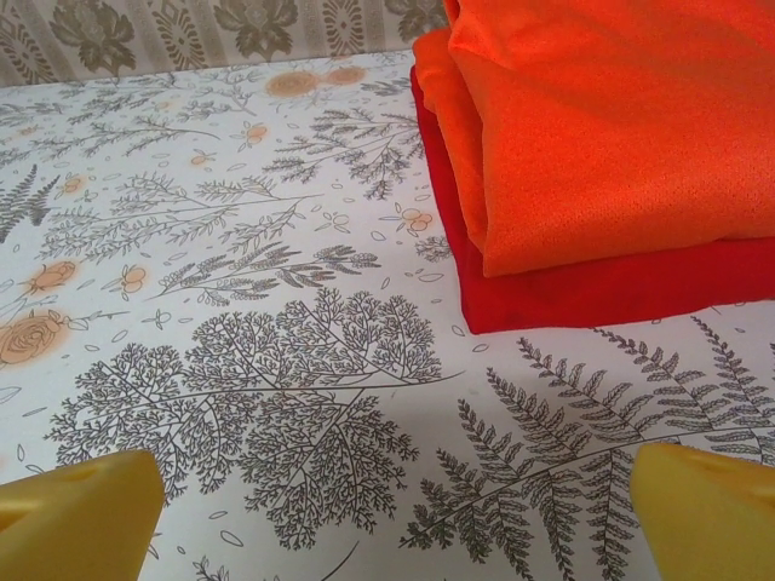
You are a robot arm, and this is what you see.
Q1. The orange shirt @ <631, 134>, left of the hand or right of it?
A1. right

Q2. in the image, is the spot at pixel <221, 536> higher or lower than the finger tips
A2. lower

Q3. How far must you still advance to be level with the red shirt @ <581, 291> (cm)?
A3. 9.9 centimetres

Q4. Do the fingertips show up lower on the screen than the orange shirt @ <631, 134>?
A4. yes

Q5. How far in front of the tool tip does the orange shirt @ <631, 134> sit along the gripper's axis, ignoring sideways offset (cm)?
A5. 9.9 centimetres

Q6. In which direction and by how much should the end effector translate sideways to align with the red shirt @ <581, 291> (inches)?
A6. 3.0 inches to the right

